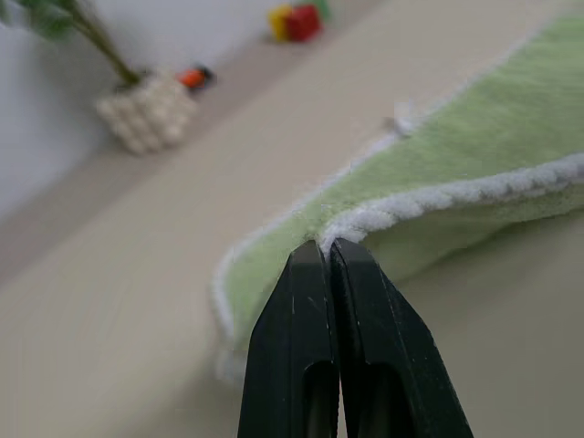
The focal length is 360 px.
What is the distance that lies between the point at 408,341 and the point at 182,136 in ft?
1.422

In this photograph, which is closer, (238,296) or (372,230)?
(372,230)

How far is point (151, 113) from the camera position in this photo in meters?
0.420

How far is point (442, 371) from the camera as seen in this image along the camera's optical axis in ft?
0.194

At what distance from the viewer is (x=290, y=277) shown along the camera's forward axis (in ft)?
0.250

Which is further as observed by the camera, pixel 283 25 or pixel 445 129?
pixel 283 25

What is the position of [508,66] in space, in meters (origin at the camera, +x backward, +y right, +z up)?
(-0.296, 0.180, 0.129)

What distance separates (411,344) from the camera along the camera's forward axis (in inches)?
2.45

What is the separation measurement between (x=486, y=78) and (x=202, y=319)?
29.8 centimetres

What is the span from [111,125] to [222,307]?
1.056 ft

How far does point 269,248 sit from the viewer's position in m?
0.248

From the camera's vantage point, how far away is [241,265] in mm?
252

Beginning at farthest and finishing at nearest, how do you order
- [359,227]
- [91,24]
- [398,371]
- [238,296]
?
[91,24] > [238,296] > [359,227] > [398,371]

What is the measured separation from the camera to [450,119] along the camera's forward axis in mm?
279

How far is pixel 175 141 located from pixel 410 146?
291 millimetres

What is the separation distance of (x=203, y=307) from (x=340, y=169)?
148 millimetres

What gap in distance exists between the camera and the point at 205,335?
0.227 metres

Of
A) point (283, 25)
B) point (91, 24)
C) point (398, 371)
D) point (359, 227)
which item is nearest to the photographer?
point (398, 371)

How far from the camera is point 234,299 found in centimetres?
23.4

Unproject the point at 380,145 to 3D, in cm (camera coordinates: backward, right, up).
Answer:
(-28.8, 7.0, 6.0)

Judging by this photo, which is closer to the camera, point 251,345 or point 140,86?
point 251,345

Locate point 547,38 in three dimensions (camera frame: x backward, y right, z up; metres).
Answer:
(-0.295, 0.211, 0.151)

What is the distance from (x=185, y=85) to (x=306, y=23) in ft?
0.643
